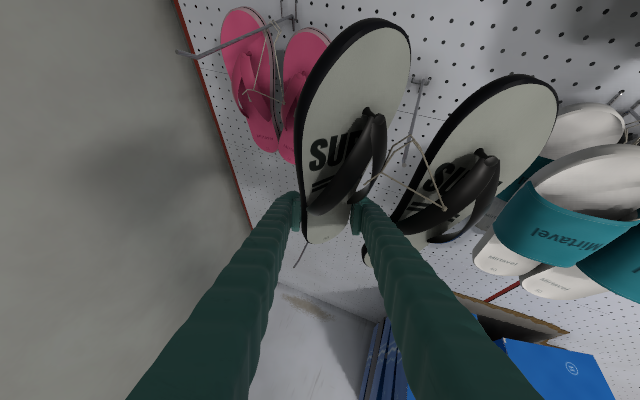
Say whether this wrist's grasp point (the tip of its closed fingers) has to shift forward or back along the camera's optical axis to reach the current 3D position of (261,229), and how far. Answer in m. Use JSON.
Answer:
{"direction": "back", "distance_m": 0.138}

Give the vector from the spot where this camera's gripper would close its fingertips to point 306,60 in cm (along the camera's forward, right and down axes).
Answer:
(4.0, -2.8, -22.3)

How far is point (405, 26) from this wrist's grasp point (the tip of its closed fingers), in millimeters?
296

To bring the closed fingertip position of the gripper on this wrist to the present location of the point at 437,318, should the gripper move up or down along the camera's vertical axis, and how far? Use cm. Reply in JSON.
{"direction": "down", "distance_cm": 2.6}

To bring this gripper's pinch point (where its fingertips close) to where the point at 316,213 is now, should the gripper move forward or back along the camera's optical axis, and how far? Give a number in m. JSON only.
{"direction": "back", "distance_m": 0.062}

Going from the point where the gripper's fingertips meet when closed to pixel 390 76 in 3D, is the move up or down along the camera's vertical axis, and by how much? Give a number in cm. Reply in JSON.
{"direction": "up", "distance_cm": 10.8}

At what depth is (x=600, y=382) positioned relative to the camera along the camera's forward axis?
600mm

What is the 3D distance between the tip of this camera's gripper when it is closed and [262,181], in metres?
0.484

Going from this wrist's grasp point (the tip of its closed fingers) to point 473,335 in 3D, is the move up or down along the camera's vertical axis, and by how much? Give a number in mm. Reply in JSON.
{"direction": "down", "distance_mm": 29}

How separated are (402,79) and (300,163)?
10.4 centimetres

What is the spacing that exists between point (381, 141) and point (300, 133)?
65mm

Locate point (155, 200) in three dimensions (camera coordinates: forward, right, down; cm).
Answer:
(59.5, -42.5, 0.1)

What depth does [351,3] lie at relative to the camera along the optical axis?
0.342 metres

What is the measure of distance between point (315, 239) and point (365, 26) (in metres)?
0.236

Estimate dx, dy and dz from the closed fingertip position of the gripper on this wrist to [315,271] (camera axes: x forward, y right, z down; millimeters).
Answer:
(786, -30, 322)

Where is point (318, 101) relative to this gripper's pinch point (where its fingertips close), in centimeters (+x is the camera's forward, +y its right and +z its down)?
(-14.2, -0.9, -8.4)

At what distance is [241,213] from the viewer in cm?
101.5

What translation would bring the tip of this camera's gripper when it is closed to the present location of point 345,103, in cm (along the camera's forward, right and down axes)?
(-13.0, 1.1, -8.8)

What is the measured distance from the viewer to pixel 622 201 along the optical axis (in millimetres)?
262

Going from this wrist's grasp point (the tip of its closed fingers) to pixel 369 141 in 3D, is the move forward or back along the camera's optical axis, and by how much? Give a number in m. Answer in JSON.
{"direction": "back", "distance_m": 0.123}
